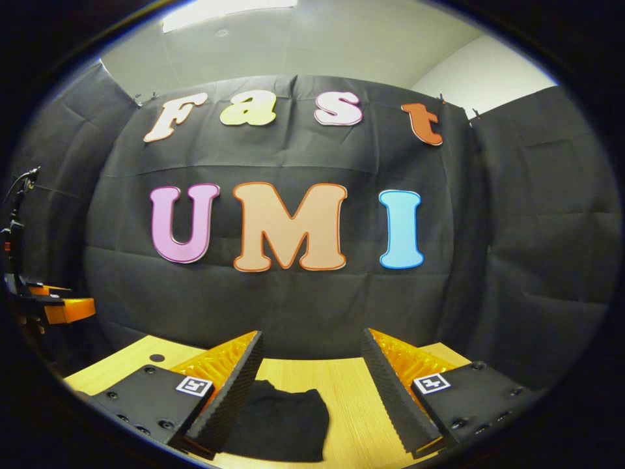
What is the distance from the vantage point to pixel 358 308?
631 millimetres

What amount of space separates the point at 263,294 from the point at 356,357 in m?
0.404

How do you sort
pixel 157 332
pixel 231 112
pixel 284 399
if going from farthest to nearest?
pixel 231 112 > pixel 157 332 > pixel 284 399

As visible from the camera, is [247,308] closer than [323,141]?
Yes

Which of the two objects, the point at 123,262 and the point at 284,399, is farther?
the point at 123,262

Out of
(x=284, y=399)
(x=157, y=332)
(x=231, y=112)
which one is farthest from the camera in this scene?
(x=231, y=112)

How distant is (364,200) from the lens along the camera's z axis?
0.677 meters

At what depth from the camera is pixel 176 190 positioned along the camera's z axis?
24.39 inches

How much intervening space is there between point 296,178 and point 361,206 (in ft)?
0.745

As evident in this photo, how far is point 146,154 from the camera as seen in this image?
24.44 inches

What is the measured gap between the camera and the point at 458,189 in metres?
0.711

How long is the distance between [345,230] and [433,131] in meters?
0.702

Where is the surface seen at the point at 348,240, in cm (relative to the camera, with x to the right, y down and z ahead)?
(11.2, 1.7, 65.6)

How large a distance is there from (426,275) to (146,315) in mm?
1027

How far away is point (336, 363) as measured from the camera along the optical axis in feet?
1.832

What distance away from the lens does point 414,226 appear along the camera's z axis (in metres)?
0.679

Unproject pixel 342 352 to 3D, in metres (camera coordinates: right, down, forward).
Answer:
(0.104, 0.437, 0.609)

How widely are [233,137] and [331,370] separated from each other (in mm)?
933

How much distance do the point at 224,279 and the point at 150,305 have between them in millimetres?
337

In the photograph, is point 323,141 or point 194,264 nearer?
point 194,264

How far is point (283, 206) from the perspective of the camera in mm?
641

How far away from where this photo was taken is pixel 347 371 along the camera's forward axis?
498 mm

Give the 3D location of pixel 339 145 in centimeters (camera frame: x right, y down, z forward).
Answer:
(9.5, -35.5, 69.3)
